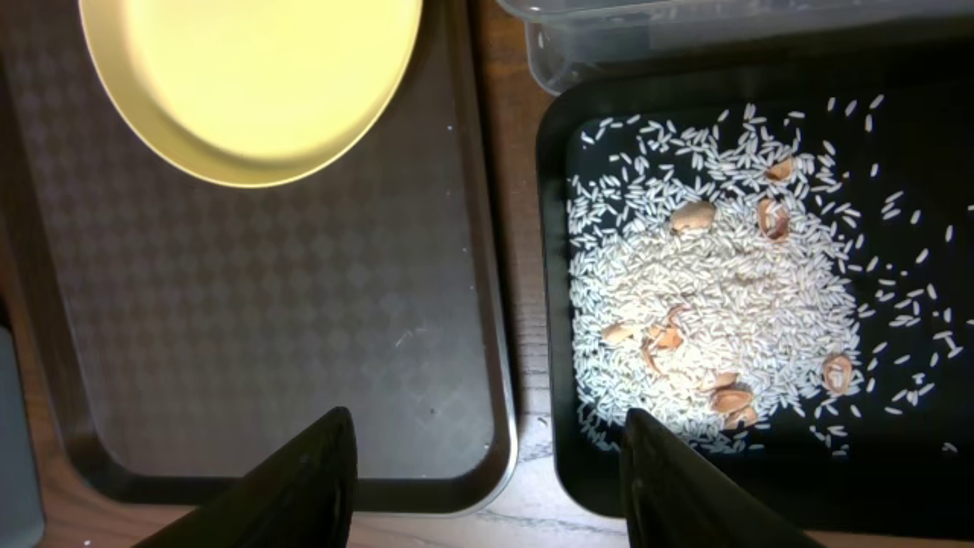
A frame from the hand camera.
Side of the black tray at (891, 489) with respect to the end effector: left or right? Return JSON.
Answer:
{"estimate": "right"}
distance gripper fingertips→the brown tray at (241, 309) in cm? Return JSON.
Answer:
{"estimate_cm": 23.5}
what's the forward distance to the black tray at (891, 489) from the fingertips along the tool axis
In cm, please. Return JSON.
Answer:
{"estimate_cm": 9.2}
